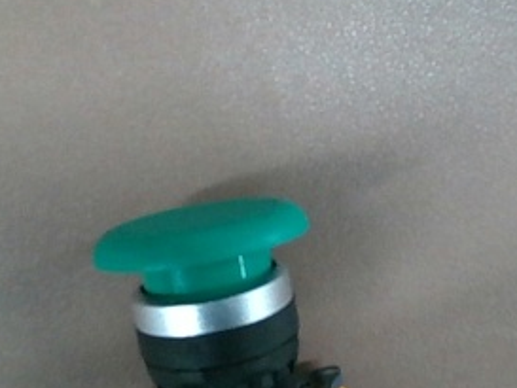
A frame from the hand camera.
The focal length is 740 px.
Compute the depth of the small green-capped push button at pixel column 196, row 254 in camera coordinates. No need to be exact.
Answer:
12 cm
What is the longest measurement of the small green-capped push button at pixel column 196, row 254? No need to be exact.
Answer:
4 cm
